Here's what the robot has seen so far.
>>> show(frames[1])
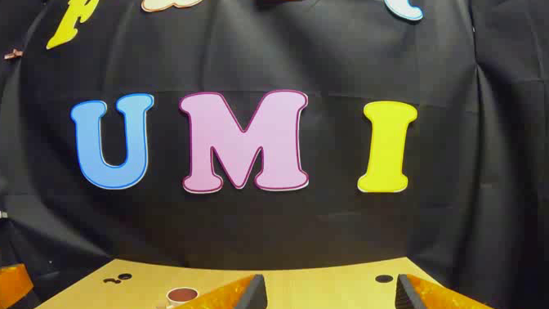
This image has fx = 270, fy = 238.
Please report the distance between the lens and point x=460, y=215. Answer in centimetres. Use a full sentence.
Looking through the camera, point x=460, y=215 is about 72.3 cm away.

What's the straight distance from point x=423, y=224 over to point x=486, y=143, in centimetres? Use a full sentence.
The distance from point x=423, y=224 to point x=486, y=143 is 39.0 cm.

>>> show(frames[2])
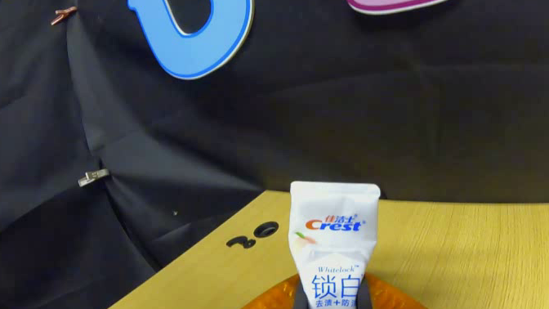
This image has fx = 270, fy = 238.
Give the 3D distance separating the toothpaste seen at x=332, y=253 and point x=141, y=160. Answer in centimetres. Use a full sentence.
The estimated distance from point x=141, y=160 to the toothpaste seen at x=332, y=253 is 72.4 cm.

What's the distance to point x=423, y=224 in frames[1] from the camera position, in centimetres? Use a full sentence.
Looking through the camera, point x=423, y=224 in frames[1] is about 76.9 cm away.

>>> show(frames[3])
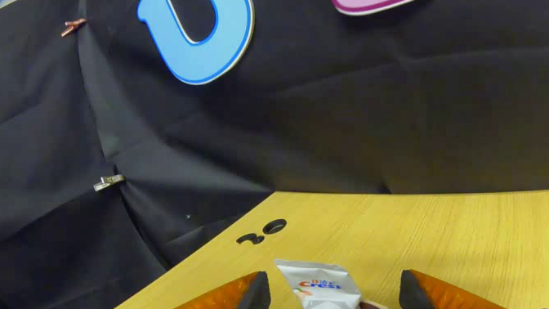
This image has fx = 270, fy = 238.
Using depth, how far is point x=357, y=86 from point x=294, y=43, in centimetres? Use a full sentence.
In the real scene, point x=357, y=86 and point x=294, y=43 are separated by 10.9 cm, point to point.

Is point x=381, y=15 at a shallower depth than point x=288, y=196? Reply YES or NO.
YES

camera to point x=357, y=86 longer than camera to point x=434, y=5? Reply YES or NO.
YES

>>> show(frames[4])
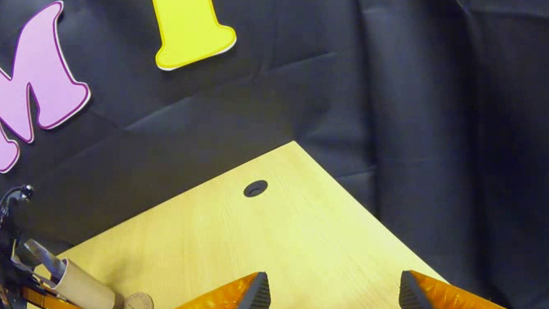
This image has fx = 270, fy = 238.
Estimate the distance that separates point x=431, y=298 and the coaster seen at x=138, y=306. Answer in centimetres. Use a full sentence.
Point x=431, y=298 and the coaster seen at x=138, y=306 sit about 44.5 cm from each other.

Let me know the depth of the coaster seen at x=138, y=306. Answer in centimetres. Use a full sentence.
The coaster seen at x=138, y=306 lies at roughly 33.3 cm from the camera.

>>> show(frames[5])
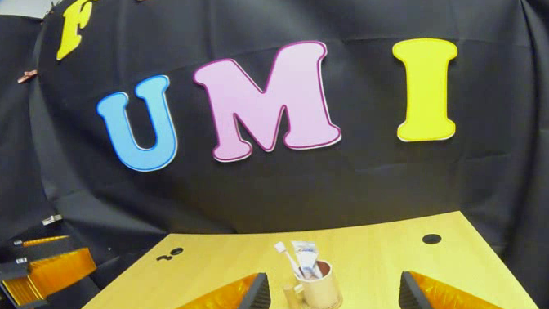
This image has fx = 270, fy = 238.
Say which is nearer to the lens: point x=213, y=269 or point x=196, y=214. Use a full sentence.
Comparing point x=213, y=269 and point x=196, y=214, the smaller distance from the camera belongs to point x=213, y=269.

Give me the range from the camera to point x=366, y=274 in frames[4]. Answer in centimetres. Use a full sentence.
The distance from the camera to point x=366, y=274 in frames[4] is 26.1 cm.

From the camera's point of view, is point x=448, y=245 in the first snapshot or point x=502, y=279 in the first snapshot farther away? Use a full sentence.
Between point x=502, y=279 in the first snapshot and point x=448, y=245 in the first snapshot, the more distant from the lens is point x=448, y=245 in the first snapshot.

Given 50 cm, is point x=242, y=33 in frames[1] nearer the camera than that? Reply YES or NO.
NO

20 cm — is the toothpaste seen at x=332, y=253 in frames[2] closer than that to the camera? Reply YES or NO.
YES

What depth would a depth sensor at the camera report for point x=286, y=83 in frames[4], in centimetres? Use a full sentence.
Point x=286, y=83 in frames[4] is at a depth of 56.5 cm.

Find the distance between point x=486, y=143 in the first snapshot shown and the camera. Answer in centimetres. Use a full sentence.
The scene depth at point x=486, y=143 in the first snapshot shown is 65.3 cm.

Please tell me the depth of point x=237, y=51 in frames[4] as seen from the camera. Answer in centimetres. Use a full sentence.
The z-distance from the camera to point x=237, y=51 in frames[4] is 49.4 cm.

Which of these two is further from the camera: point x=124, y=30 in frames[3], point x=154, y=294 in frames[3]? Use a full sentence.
From the camera's viewpoint, the farther of point x=124, y=30 in frames[3] and point x=154, y=294 in frames[3] is point x=124, y=30 in frames[3].

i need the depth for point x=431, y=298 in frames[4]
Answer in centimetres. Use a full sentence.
Along the camera's viewing axis, point x=431, y=298 in frames[4] is 8.9 cm out.

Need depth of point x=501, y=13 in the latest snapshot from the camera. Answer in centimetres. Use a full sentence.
In camera coordinates, point x=501, y=13 in the latest snapshot has a depth of 41.8 cm.

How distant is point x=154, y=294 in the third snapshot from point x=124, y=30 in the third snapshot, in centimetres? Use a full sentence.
The real-world distance between point x=124, y=30 in the third snapshot and point x=154, y=294 in the third snapshot is approximately 64.5 cm.

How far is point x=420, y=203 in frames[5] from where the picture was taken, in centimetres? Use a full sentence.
In camera coordinates, point x=420, y=203 in frames[5] has a depth of 71.4 cm.

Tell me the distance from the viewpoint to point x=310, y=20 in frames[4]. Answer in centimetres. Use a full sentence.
The image puts point x=310, y=20 in frames[4] at a depth of 48.1 cm.

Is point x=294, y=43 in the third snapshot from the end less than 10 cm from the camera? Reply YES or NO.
NO

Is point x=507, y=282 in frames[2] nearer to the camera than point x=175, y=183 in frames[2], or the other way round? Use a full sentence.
Looking at point x=175, y=183 in frames[2] and point x=507, y=282 in frames[2], what sits nearer the lens is point x=507, y=282 in frames[2].

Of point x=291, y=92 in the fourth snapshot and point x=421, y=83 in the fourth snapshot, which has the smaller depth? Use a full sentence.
Measured from the camera, the closer of point x=291, y=92 in the fourth snapshot and point x=421, y=83 in the fourth snapshot is point x=421, y=83 in the fourth snapshot.

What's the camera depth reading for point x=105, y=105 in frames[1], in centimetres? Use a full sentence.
Point x=105, y=105 in frames[1] is at a depth of 69.9 cm.

